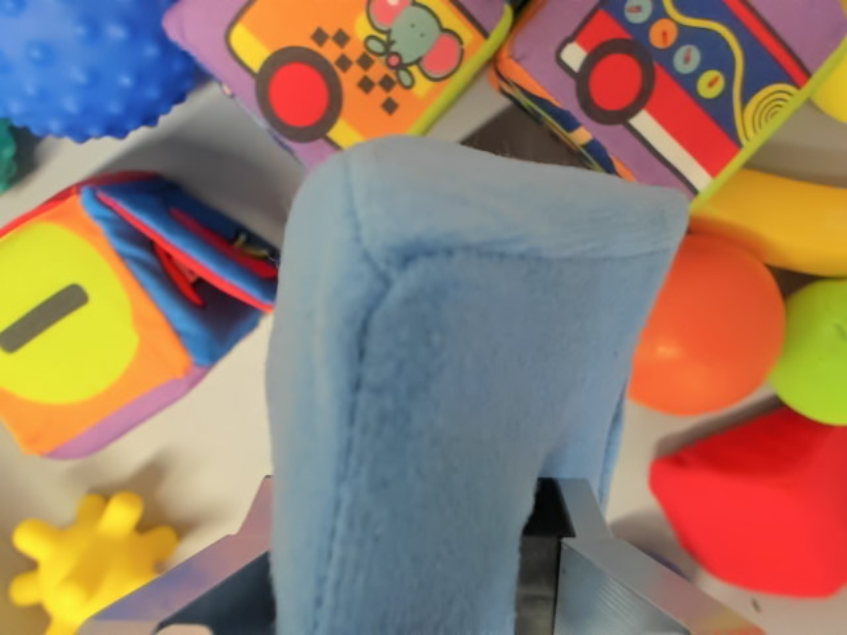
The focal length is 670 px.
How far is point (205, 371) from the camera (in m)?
0.238
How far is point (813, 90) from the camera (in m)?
0.205
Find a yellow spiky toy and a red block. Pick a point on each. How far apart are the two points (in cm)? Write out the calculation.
Yellow spiky toy: at (95, 561), depth ≈ 29.8 cm
Red block: at (751, 496), depth ≈ 28.6 cm
Gap across the image ≈ 28.5 cm
Depth gap = 29.8 − 28.6 = 1.2 cm
Distance = √(gap across the image² + depth gap²) = √(28.5² + 1.2²) = 28.5 cm
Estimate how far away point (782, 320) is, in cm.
25.1
